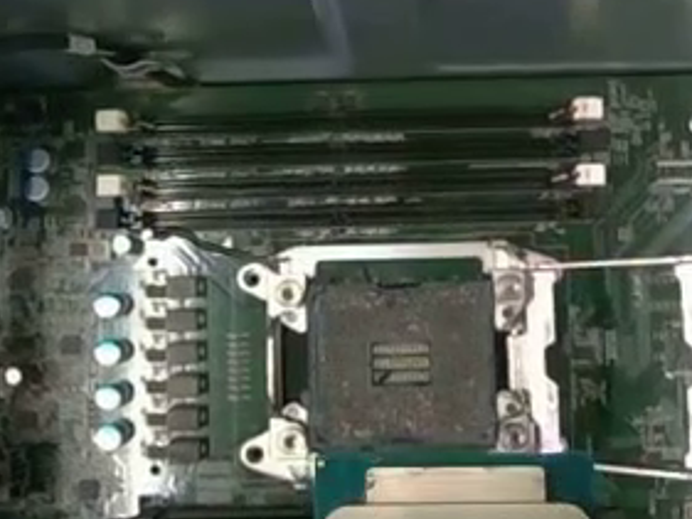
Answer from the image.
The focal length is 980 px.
Which one's further back, point (530, 493) or the cpu cover at (663, 362)?
[1] point (530, 493) [2] the cpu cover at (663, 362)
[2] the cpu cover at (663, 362)
Along the viewing direction, how far away is point (328, 166)?
[1] 4.8 inches [2] 7.7 inches [3] 12.4 inches [4] 20.0 inches
[3] 12.4 inches
Need depth of point (350, 498) from the camera.
[1] 3.7 inches [2] 2.2 inches [3] 10.4 inches [4] 6.2 inches
[4] 6.2 inches
the depth at point (259, 271)?
[1] 12.4 inches [2] 5.4 inches [3] 8.2 inches
[1] 12.4 inches
So how far away from us is point (301, 365) in this picture?
[1] 12.3 inches [2] 3.6 inches [3] 22.9 inches [4] 6.6 inches
[1] 12.3 inches
